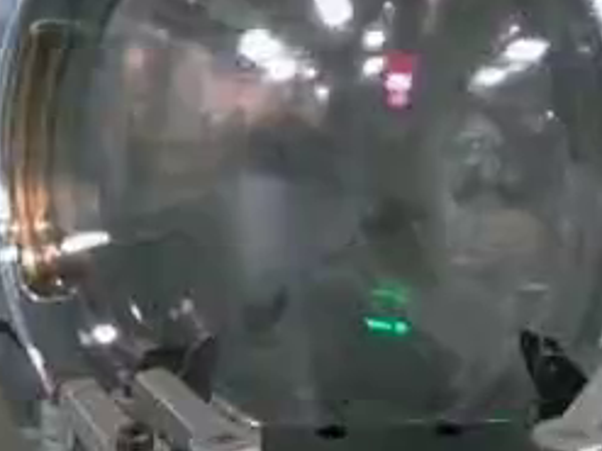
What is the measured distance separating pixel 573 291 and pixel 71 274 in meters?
0.356

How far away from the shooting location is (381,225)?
0.496 metres

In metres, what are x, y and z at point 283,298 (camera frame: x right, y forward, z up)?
(-0.010, 0.536, -0.047)

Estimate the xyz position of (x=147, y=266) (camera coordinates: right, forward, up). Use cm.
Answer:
(-11.0, 59.2, -2.9)

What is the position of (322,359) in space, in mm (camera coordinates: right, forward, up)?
(15, 524, -85)

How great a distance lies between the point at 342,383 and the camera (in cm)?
51.8

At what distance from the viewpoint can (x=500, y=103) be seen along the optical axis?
17.61 inches

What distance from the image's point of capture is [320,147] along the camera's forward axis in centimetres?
51.2

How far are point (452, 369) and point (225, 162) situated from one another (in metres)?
0.201

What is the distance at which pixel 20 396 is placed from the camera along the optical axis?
58.7 cm

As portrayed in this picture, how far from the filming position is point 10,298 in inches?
22.88

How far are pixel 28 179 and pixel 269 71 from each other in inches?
7.92

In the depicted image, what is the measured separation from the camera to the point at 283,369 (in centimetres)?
54.1

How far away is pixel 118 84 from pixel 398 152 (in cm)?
22.1

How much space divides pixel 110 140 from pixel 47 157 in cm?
4.9

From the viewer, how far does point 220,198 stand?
553 millimetres

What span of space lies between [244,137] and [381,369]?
17.4 centimetres

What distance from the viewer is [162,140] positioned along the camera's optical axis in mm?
573
